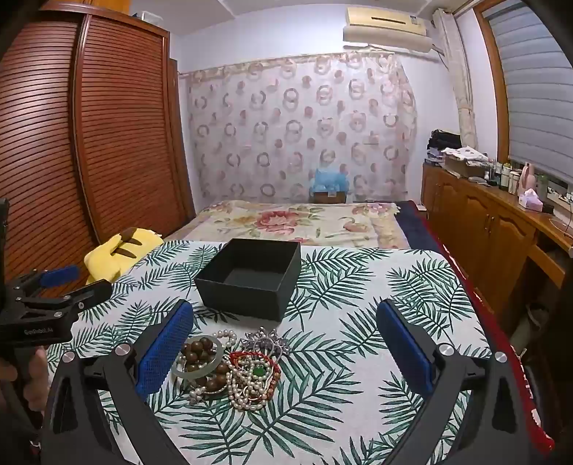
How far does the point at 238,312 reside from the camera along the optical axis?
0.302 m

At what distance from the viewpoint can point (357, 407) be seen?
16.5 cm

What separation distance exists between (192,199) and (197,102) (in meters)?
1.094

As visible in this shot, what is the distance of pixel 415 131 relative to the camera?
70.14 inches

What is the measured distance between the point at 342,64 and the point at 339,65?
3.0 centimetres

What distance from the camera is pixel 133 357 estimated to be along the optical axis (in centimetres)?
5.9

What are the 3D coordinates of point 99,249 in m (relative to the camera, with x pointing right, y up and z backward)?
(-0.648, -0.054, -0.578)

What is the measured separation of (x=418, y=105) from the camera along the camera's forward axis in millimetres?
1665

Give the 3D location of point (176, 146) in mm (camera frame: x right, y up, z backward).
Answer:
(-725, 578, -1288)

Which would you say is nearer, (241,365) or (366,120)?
(241,365)

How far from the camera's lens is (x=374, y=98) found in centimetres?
173.4

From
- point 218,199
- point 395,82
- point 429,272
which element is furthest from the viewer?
point 218,199

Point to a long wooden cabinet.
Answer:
(486, 220)

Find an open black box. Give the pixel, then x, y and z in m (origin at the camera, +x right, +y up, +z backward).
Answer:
(249,276), at (-0.065, -0.078, -0.389)

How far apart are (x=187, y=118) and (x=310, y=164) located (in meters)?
1.429

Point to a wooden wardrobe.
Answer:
(85,139)

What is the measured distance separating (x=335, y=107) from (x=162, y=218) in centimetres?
176.5

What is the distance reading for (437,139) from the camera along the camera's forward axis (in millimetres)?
1611

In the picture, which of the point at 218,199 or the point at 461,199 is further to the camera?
the point at 218,199

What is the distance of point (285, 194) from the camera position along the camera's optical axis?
7.495ft
